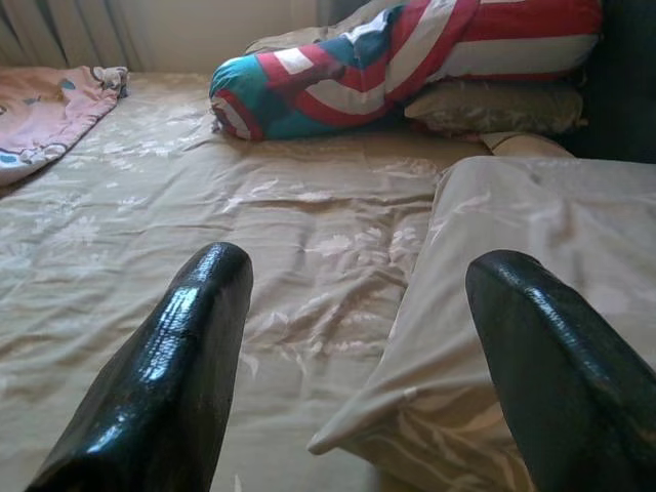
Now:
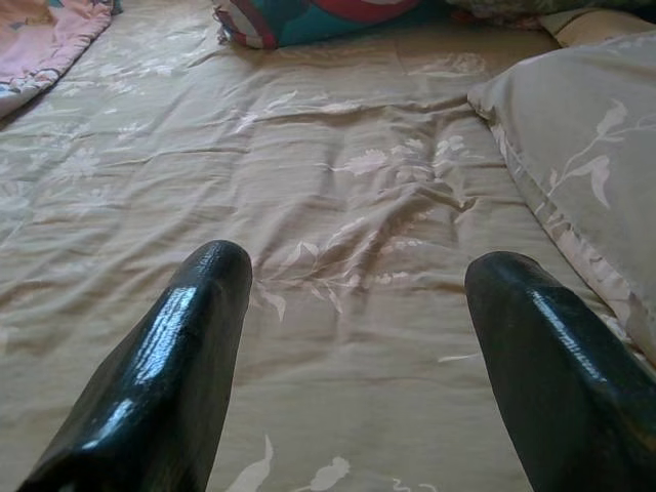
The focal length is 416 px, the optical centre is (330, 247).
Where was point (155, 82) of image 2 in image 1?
[153, 162]
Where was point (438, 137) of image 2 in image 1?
[394, 228]
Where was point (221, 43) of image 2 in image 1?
[214, 132]
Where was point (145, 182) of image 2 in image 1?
[139, 251]
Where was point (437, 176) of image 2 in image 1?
[391, 261]
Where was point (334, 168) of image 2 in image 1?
[306, 249]
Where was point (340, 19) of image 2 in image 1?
[318, 123]
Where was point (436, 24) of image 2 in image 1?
[398, 131]
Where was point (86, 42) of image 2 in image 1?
[93, 121]
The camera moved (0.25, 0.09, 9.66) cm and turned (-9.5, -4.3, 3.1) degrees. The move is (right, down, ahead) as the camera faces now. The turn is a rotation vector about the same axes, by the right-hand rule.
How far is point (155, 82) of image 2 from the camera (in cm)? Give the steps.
Same point in image 1: (153, 162)
Lens distortion: small
Corrected for the turn = (153, 162) rotated by (9.5, 4.3, -3.1) degrees = (175, 100)
Disparity in x = 175 − 155 = 20 px
Pixels from centre = 175 − 330 = -155 px
Depth = (focal length × move right − pixels from centre × move ahead) ÷ disparity = (416 × 0.25 − (-155) × 9.66) ÷ 20 = (104 − (-1497.3)) ÷ 20 = 1601.3 ÷ 20 = 80.1 cm
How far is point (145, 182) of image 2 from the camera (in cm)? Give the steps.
Same point in image 1: (139, 251)
Lens distortion: small
Corrected for the turn = (139, 251) rotated by (9.5, 4.3, -3.1) degrees = (173, 192)
Disparity in x = 173 − 145 = 28 px
Pixels from centre = 173 − 330 = -157 px
Depth = (focal length × move right − pixels from centre × move ahead) ÷ disparity = (416 × 0.25 − (-157) × 9.66) ÷ 28 = (104 − (-1516.62)) ÷ 28 = 1620.62 ÷ 28 = 57.9 cm
